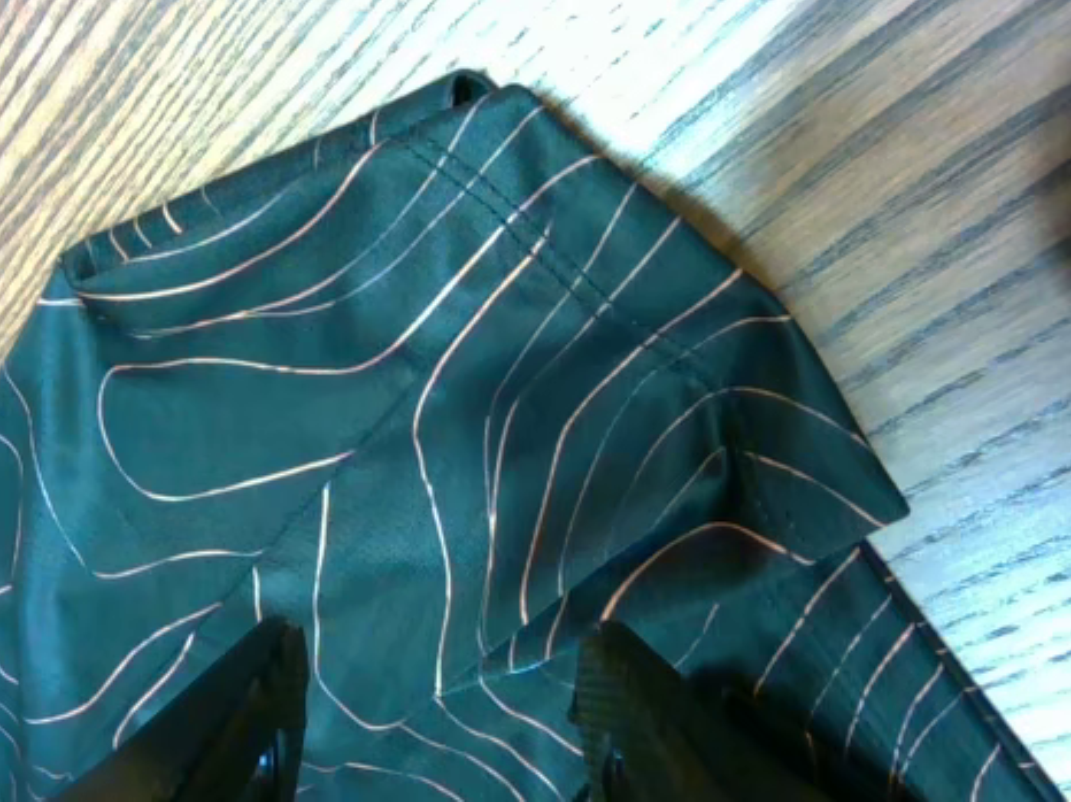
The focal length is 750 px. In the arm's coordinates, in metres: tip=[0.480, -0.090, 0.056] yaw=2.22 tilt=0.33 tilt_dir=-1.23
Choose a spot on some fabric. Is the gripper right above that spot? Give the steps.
Fabric: at (407, 407)
Spot straight below the gripper: (531, 474)
Gap right in the picture ≈ -0.026 m
Gap up in the picture ≈ 0.010 m
Picture right, in the arm's axes = (cos(yaw), sin(yaw)) = (cos(2.22), sin(2.22)) = (-0.605, 0.797)
Picture up, in the arm's axes = (-sin(yaw), cos(yaw)) = (-0.797, -0.605)
Move = gap right × picture right + gap up × picture up = -0.026 × (-0.605, 0.797) + 0.010 × (-0.797, -0.605) = (0.008, -0.027) m
Goal = tip + move = (0.480, -0.090) + (0.008, -0.027) = (0.488, -0.117) m
Distance to move = √(0.008² + (-0.027)²) = 0.028 m
Lined up (within 0.02 m)? 0.028 ≥ 0.02, so no
